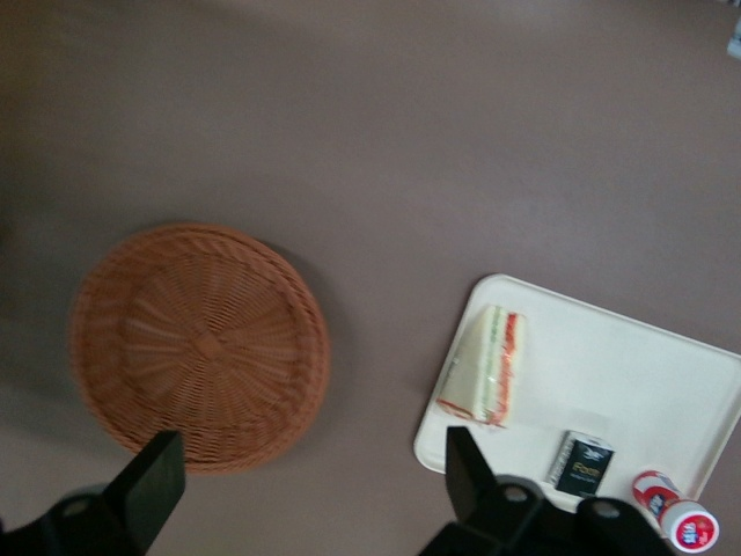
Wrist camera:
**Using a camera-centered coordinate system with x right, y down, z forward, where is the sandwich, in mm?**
(140, 100, 554)

